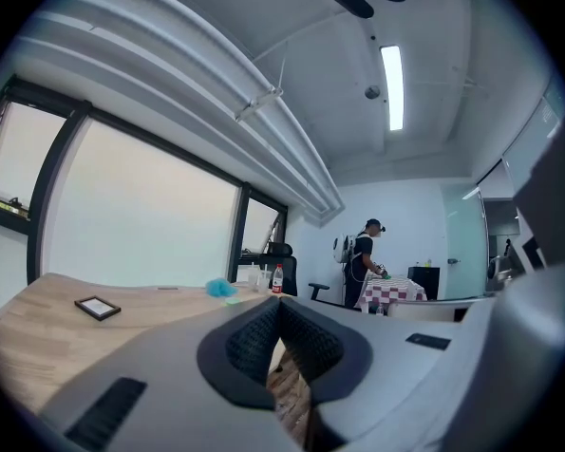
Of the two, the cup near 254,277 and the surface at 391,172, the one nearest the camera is the cup near 254,277.
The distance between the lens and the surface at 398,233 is 2.24 m.
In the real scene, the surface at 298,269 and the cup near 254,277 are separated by 1.33 m, point to point.
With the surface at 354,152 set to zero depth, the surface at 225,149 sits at -1.79 m.
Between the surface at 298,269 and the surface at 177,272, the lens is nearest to the surface at 177,272.
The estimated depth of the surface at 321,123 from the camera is 2.19 m.
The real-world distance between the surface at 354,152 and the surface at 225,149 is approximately 2.93 m.
